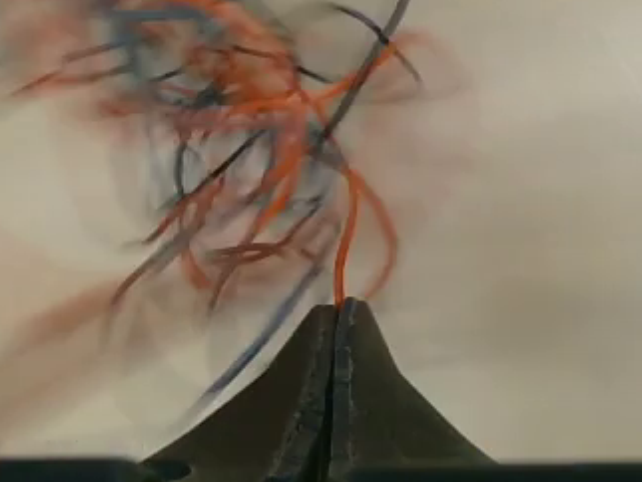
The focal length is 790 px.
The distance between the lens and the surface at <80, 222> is 27 cm.
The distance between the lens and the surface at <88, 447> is 27 cm.
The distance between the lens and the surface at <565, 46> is 21 cm.
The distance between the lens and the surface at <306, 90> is 24 cm.
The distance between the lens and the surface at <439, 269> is 23 cm.
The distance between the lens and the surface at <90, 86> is 27 cm.
